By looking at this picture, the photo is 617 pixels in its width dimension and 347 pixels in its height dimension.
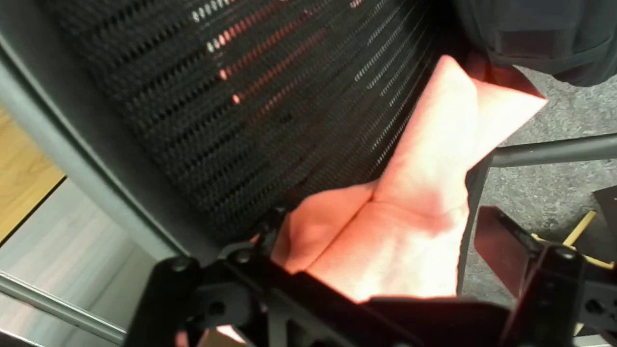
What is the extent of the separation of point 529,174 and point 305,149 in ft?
4.484

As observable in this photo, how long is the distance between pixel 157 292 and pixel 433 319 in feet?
0.238

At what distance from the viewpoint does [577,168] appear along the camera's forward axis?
121.0 cm

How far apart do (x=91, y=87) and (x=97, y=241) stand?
131.6cm

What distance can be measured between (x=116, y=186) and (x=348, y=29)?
0.399 ft

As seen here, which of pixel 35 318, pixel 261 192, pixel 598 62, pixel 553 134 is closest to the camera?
pixel 261 192

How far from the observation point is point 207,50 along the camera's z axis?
119 millimetres

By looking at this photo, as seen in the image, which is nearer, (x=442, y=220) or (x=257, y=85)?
(x=257, y=85)

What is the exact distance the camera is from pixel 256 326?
113mm

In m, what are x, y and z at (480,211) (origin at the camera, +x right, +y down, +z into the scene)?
(0.075, 0.016, 0.156)

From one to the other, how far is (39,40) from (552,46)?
0.184 metres

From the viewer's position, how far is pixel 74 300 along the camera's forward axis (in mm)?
1069

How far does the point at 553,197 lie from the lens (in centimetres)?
131.4

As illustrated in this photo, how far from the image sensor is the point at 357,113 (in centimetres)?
18.3

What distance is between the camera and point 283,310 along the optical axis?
9.4 cm

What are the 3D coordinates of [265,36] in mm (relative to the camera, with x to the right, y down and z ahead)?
(-17, -53, 135)

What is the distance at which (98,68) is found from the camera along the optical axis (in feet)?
0.316

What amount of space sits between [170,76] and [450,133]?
0.492 feet

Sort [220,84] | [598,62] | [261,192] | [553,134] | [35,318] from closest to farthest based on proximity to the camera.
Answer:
[220,84], [261,192], [598,62], [35,318], [553,134]

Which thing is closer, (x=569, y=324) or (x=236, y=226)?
(x=569, y=324)

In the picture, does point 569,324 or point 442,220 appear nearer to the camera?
point 569,324

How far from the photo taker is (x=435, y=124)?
0.196 meters

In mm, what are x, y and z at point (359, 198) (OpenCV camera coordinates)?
(26, 13, 183)
